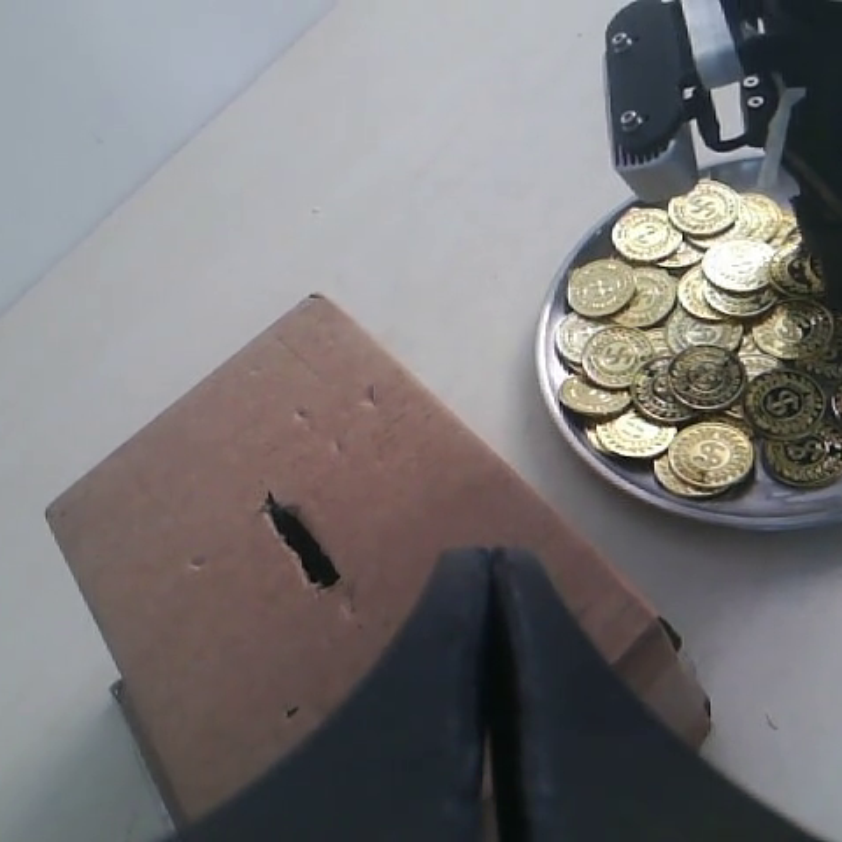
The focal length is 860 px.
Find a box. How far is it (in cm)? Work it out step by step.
Location: (237, 639)
Opposite edges: (162, 791), (535, 494)
Size in pixels = √((535 − 162)² + (791 − 494)²) = 477 px
Physical size ≈ 13.7 cm
Depth = focal length × physical size / size in pixels = 860 × 13.7 / 477 = 24.7 cm
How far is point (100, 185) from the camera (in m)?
0.592
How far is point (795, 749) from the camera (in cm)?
29.9
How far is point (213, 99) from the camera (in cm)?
62.5
